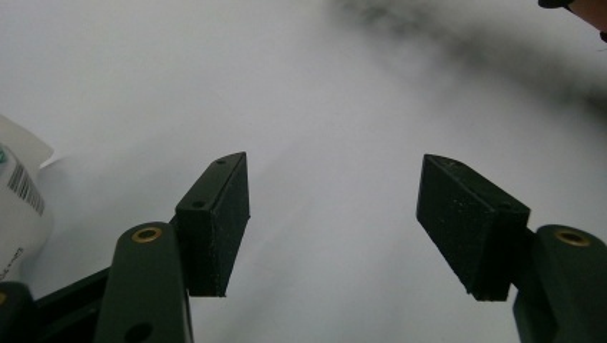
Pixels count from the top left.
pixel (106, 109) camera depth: 17.6 centimeters.
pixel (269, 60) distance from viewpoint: 22.4 centimeters.
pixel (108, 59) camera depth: 19.3 centimeters.
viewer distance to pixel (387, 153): 20.8 centimeters.
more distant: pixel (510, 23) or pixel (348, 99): Pixel (510, 23).
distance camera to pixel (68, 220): 14.5 centimeters.
